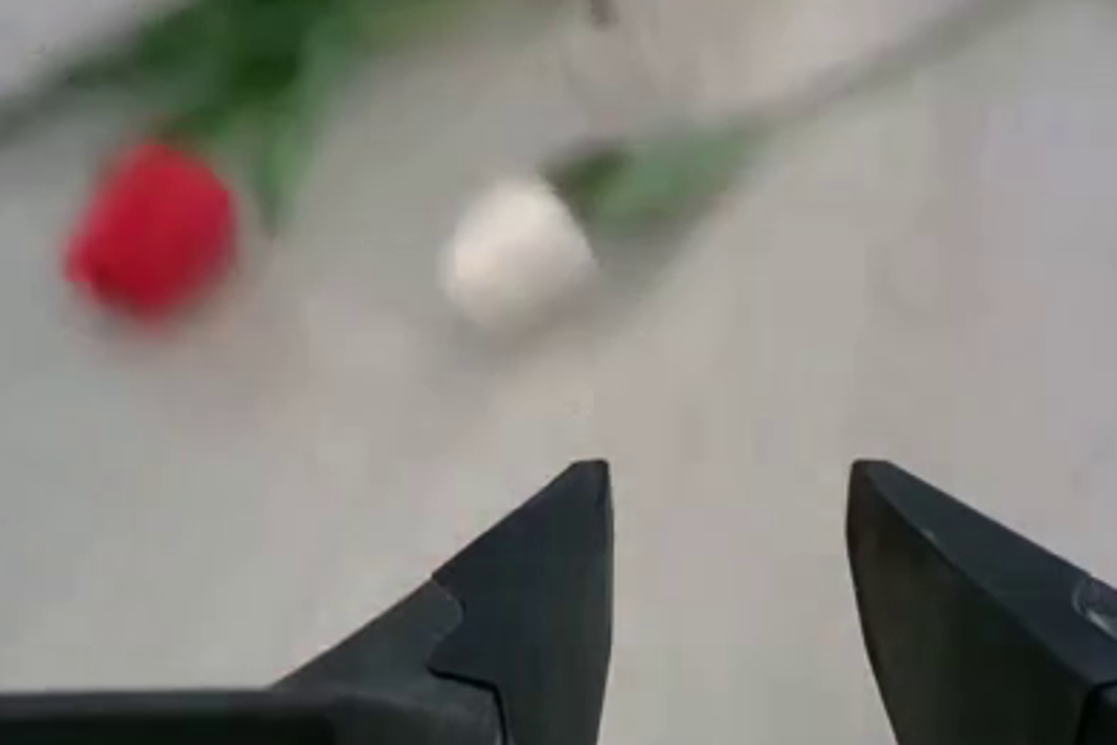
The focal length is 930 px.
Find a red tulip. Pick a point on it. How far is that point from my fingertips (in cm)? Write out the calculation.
Where the fingertips would meet: pixel (731, 508), depth ≈ 11.0 cm
Red tulip: pixel (154, 226), depth ≈ 23.6 cm
Forward = object depth - fingertip depth = 23.6 - 11.0 = 12.6 cm
Right of the fingertips ≈ -13.7 cm
Down from the fingertips ≈ -5.0 cm
Distance = √(forward² + right² + down²) = √(12.6² + (-13.7)² + (-5.0)²) = 19.3 cm
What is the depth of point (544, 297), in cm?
26.7
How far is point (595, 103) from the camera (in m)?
0.315
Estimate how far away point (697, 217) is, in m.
0.297
